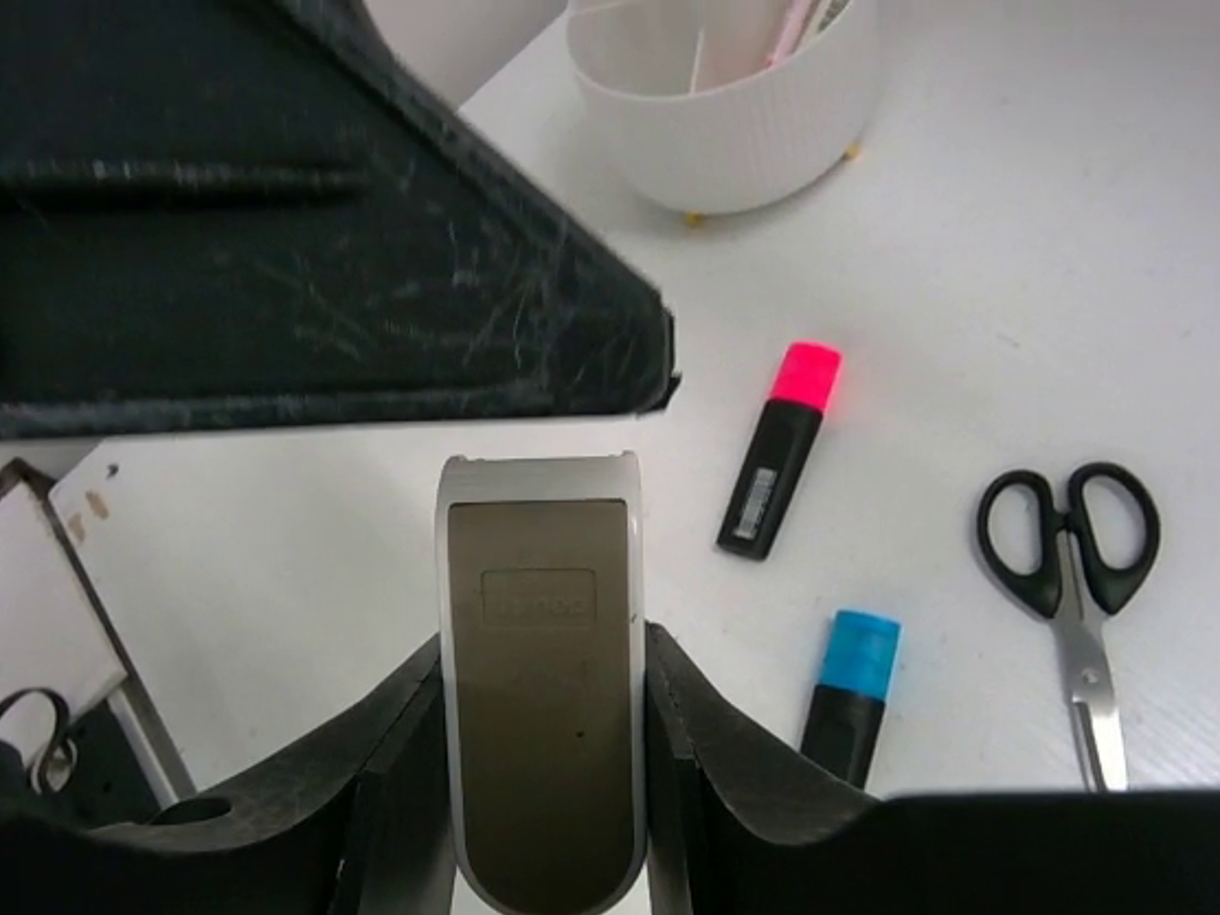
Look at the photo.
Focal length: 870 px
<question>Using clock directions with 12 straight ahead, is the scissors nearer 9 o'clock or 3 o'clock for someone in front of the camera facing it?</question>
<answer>9 o'clock.</answer>
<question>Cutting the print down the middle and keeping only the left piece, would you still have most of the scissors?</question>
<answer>No.</answer>
